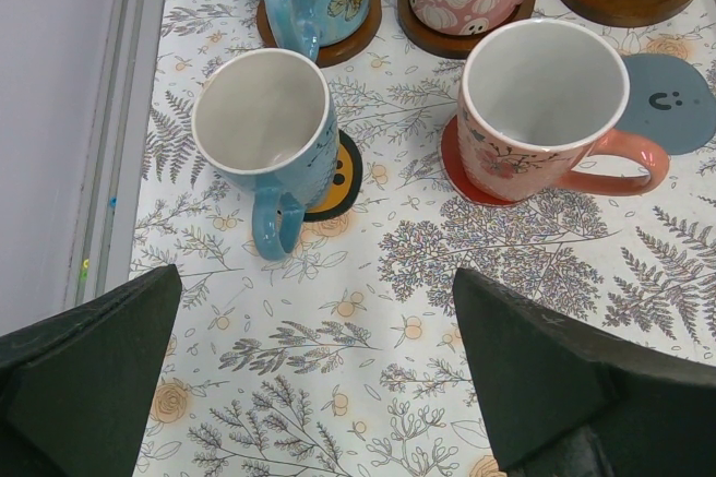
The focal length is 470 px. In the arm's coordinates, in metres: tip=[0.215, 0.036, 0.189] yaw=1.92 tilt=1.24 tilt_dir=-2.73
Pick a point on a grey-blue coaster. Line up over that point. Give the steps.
Grey-blue coaster: pixel (672, 100)
Spot straight below the gripper: (364, 342)
Error right in the image ≈ 0.227 m
Error up in the image ≈ 0.164 m
Image right, in the arm's axes = (cos(yaw), sin(yaw)) = (cos(1.92), sin(1.92)) = (-0.342, 0.940)
Image up, in the arm's axes = (-sin(yaw), cos(yaw)) = (-0.940, -0.342)
Move = error right * image right + error up * image up = 0.227 * (-0.342, 0.940) + 0.164 * (-0.940, -0.342) = (-0.232, 0.157) m
New position = tip + move = (0.215, 0.036) + (-0.232, 0.157) = (-0.017, 0.193) m
Length of the move = sqrt((-0.232)^2 + 0.157^2) = 0.280 m
Lined up to begin with (within 0.02 m)? 0.280 >= 0.02, so no
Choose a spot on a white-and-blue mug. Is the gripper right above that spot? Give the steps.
White-and-blue mug: pixel (262, 128)
Spot straight below the gripper: (364, 342)
Error right in the image ≈ -0.065 m
Error up in the image ≈ 0.146 m
Image right, in the arm's axes = (cos(yaw), sin(yaw)) = (cos(1.92), sin(1.92)) = (-0.342, 0.940)
Image up, in the arm's axes = (-sin(yaw), cos(yaw)) = (-0.940, -0.342)
Move = error right * image right + error up * image up = -0.065 * (-0.342, 0.940) + 0.146 * (-0.940, -0.342) = (-0.115, -0.111) m
New position = tip + move = (0.215, 0.036) + (-0.115, -0.111) = (0.100, -0.075) m
Length of the move = sqrt((-0.115)^2 + (-0.111)^2) = 0.160 m
Lined up (within 0.02 m)? 0.160 >= 0.02, so no
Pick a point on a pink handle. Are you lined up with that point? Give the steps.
Pink handle: pixel (652, 154)
Spot straight below the gripper: (364, 342)
Error right in the image ≈ 0.159 m
Error up in the image ≈ 0.083 m
Image right, in the arm's axes = (cos(yaw), sin(yaw)) = (cos(1.92), sin(1.92)) = (-0.342, 0.940)
Image up, in the arm's axes = (-sin(yaw), cos(yaw)) = (-0.940, -0.342)
Move = error right * image right + error up * image up = 0.159 * (-0.342, 0.940) + 0.083 * (-0.940, -0.342) = (-0.132, 0.121) m
New position = tip + move = (0.215, 0.036) + (-0.132, 0.121) = (0.083, 0.157) m
Length of the move = sqrt((-0.132)^2 + 0.121^2) = 0.179 m
Lined up (within 0.02 m)? 0.179 >= 0.02, so no
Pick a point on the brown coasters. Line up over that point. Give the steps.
Brown coasters: pixel (353, 40)
Spot straight below the gripper: (364, 342)
Error right in the image ≈ -0.001 m
Error up in the image ≈ 0.241 m
Image right, in the arm's axes = (cos(yaw), sin(yaw)) = (cos(1.92), sin(1.92)) = (-0.342, 0.940)
Image up, in the arm's axes = (-sin(yaw), cos(yaw)) = (-0.940, -0.342)
Move = error right * image right + error up * image up = -0.001 * (-0.342, 0.940) + 0.241 * (-0.940, -0.342) = (-0.226, -0.083) m
New position = tip + move = (0.215, 0.036) + (-0.226, -0.083) = (-0.011, -0.047) m
Length of the move = sqrt((-0.226)^2 + (-0.083)^2) = 0.241 m
Lined up to begin with (within 0.02 m)? 0.241 >= 0.02, so no
